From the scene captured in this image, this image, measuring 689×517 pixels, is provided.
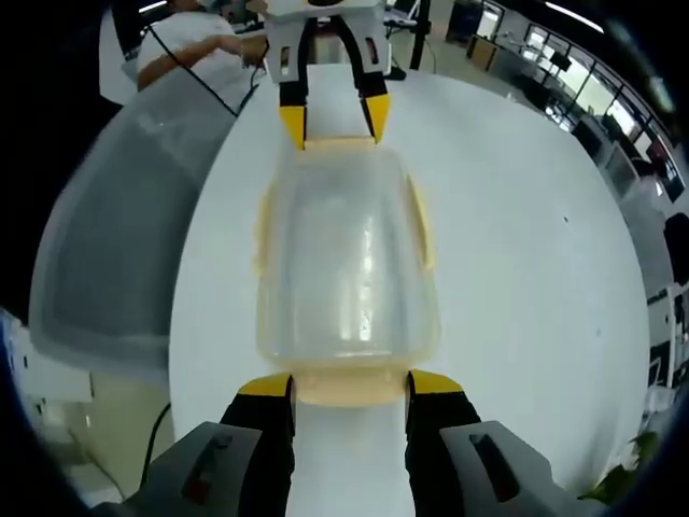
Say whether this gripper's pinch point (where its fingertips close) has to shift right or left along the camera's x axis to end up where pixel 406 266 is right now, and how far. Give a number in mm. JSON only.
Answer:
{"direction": "right", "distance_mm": 40}

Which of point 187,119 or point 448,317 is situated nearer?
point 448,317

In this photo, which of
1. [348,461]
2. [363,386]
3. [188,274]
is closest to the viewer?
[363,386]

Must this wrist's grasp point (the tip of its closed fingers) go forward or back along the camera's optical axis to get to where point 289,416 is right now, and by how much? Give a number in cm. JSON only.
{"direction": "back", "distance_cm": 5.5}

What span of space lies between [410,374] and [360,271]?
102mm

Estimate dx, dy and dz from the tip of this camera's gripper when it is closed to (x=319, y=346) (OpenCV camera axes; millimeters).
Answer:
(-33, 6, 40)

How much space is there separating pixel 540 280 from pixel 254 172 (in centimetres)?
40.7

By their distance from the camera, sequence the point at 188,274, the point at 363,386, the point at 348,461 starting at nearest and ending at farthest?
the point at 363,386
the point at 348,461
the point at 188,274

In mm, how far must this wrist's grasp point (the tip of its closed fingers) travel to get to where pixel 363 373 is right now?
13

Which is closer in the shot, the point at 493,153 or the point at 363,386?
the point at 363,386

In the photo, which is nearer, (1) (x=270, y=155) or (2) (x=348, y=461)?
(2) (x=348, y=461)

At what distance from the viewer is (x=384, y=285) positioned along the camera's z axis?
187 mm

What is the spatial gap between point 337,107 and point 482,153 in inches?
10.30

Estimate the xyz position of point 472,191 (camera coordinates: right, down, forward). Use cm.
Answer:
(17.0, -10.2, 26.7)

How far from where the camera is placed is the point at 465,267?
0.23m

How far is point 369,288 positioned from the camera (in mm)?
185

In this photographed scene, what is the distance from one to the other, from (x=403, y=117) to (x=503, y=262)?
0.921ft

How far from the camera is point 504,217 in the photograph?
0.26 meters

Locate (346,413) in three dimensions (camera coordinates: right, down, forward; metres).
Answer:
(-0.001, 0.130, 0.173)

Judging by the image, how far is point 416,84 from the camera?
0.39 metres

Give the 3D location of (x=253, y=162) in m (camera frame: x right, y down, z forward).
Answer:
(-0.130, -0.144, 0.273)

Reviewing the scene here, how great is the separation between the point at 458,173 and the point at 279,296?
28.0 centimetres

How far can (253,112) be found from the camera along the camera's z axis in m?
0.32

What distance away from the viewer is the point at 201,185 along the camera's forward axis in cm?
27.9

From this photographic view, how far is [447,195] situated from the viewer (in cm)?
26.0

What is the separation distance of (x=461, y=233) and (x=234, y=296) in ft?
0.85

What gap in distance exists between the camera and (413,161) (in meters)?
0.28
